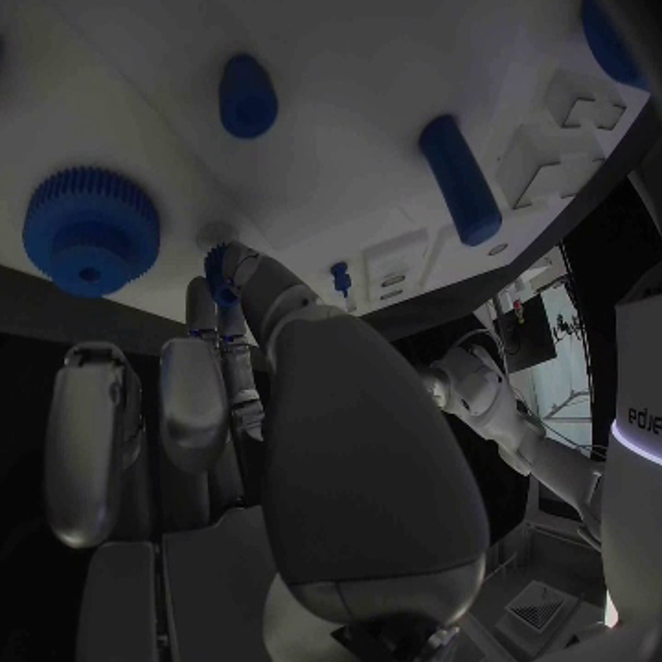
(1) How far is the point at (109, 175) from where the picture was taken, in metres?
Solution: approximately 0.058 metres
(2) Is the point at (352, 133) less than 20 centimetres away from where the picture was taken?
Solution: yes
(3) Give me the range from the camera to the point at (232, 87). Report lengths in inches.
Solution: approximately 1.7 inches
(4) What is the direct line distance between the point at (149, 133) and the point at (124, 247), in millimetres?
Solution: approximately 38 millimetres
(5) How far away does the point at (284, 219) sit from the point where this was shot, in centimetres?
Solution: approximately 11.2 centimetres
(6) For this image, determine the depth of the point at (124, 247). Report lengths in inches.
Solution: approximately 2.9 inches
